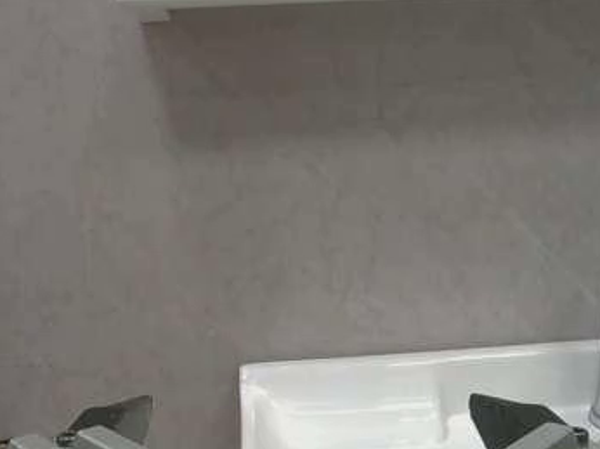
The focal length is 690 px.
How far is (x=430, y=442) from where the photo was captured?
27.00 inches

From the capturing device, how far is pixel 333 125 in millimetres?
697

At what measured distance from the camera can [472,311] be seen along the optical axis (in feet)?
2.450

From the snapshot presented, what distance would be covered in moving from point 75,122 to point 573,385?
1.951ft

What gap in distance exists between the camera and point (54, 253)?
70.0 centimetres

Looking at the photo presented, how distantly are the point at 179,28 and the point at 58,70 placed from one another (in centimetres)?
12.6

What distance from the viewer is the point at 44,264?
0.701 m

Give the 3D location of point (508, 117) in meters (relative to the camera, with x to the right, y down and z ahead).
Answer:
(0.214, -0.110, 0.710)

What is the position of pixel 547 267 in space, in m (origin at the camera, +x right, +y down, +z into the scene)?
(0.267, 0.048, 0.745)

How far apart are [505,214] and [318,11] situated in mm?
286

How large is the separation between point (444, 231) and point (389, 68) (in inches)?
7.06

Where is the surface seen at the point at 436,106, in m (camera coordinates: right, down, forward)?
(0.138, -0.119, 0.702)

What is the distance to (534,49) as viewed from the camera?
0.699m

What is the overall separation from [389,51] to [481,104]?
0.110 metres

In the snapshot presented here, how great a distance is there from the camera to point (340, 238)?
720 mm

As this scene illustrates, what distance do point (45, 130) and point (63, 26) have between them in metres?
0.103

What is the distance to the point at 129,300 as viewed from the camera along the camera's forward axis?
715mm

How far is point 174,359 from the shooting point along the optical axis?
2.399 ft
